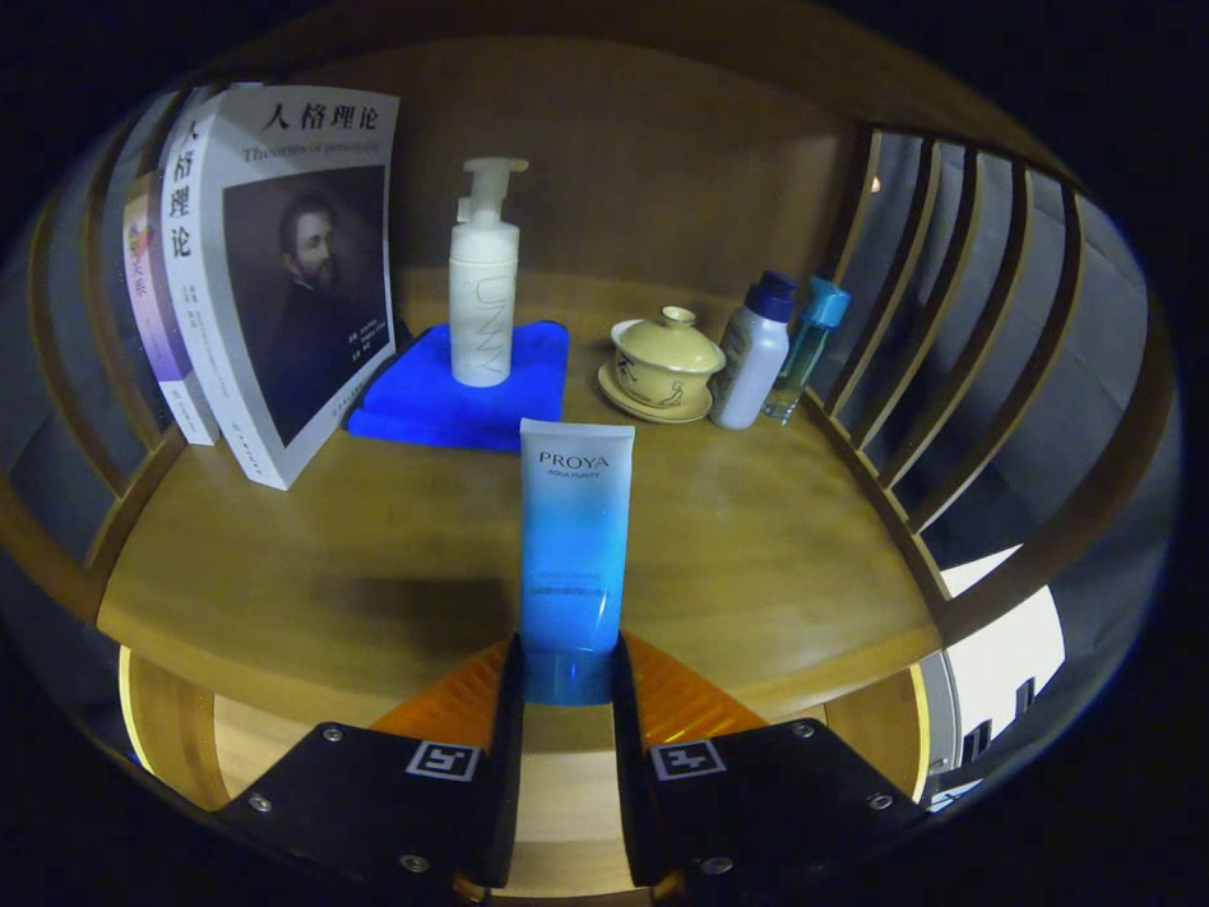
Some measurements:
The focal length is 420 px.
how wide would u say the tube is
Measured across, the tube comes to 0.031 m.
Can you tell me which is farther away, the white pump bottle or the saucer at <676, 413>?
Between the white pump bottle and the saucer at <676, 413>, the object deeper in the scene is the saucer.
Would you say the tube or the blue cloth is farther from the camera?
When the tube and the blue cloth are compared by camera distance, the farther is the blue cloth.
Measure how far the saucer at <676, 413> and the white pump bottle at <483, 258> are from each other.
Going straight from the saucer at <676, 413> to the white pump bottle at <483, 258> covers 0.177 m.
